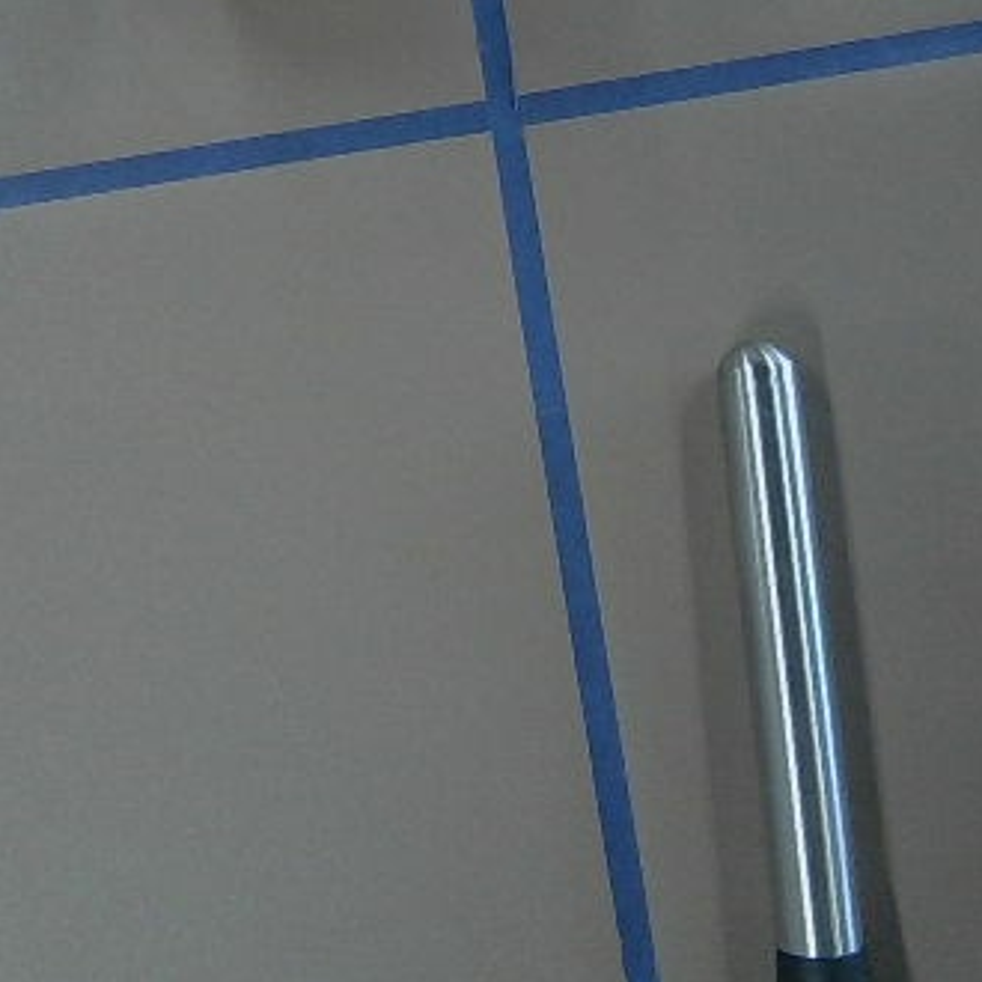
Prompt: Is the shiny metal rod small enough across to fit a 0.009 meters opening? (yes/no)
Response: no

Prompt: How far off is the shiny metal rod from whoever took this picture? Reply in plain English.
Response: From where the picture was taken, the shiny metal rod is about 0.401 meters away.

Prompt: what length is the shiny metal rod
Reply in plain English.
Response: The maximum extent of the shiny metal rod is roughly 0.173 meters.

